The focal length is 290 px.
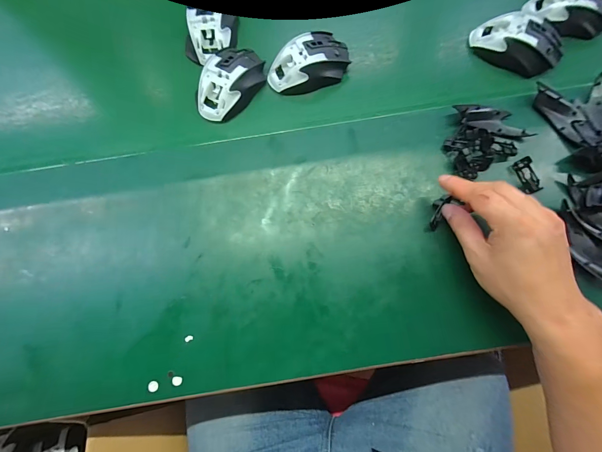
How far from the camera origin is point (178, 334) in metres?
0.331

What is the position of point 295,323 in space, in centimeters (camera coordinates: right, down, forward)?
(-0.6, 11.1, 33.1)

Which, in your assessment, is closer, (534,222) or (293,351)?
(534,222)

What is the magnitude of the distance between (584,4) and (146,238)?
639mm

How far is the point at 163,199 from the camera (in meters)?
0.364

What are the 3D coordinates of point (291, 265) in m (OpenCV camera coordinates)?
(-0.011, 0.047, 0.345)

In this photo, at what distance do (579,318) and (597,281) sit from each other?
0.111 meters

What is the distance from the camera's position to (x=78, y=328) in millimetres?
335

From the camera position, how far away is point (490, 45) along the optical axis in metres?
0.388

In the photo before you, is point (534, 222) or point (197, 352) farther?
point (197, 352)

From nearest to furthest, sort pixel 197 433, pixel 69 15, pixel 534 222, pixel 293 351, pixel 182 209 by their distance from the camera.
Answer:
pixel 534 222 → pixel 293 351 → pixel 182 209 → pixel 197 433 → pixel 69 15

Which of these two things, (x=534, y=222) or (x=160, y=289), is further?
(x=160, y=289)

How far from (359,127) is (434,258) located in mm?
189

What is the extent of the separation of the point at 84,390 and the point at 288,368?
8.73 inches

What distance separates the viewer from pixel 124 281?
0.348m

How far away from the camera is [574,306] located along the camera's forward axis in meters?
0.256

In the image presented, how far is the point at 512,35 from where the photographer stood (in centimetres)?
37.7

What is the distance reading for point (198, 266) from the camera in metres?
0.348

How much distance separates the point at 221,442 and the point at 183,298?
0.765 feet

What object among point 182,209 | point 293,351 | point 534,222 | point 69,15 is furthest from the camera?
point 69,15

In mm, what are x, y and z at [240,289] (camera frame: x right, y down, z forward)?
(-71, 74, 340)

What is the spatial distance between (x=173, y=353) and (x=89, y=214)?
20.2 cm

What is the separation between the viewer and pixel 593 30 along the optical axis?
39.3 cm
